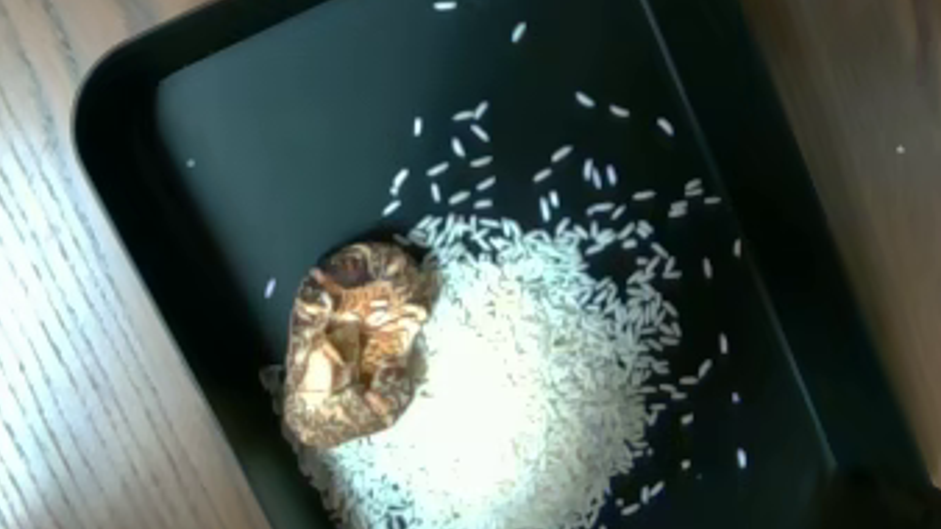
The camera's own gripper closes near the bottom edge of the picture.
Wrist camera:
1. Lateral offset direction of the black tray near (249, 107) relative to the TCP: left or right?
Left.
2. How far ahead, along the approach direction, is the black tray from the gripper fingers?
Roughly 19.6 cm.
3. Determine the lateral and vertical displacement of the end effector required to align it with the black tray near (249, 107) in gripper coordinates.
4.3 cm left / 3.0 cm down.
